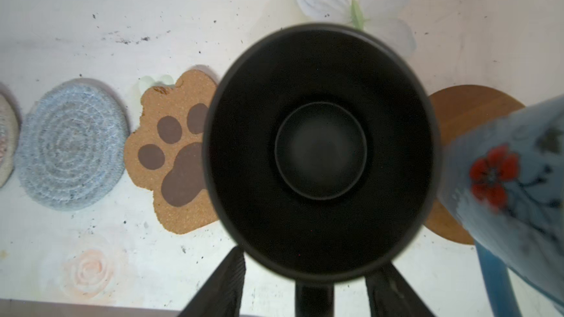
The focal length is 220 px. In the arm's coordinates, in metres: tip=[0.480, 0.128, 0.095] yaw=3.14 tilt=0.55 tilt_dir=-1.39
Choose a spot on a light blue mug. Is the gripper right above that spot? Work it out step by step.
Light blue mug: at (532, 180)
Spot straight below the gripper: (302, 258)
Error right in the image ≈ 0.077 m
Error up in the image ≈ 0.034 m
Image right, in the arm's axes = (cos(yaw), sin(yaw)) = (cos(3.14), sin(3.14)) = (-1.000, 0.002)
Image up, in the arm's axes = (-sin(yaw), cos(yaw)) = (-0.002, -1.000)
Move = error right · image right + error up · image up = 0.077 · (-1.000, 0.002) + 0.034 · (-0.002, -1.000) = (-0.077, -0.034) m
Target = tip + move = (0.480, 0.128) + (-0.077, -0.034) = (0.403, 0.094) m
Distance to move = √((-0.077)² + (-0.034)²) = 0.084 m
Lined up (within 0.02 m)? 0.084 ≥ 0.02, so no
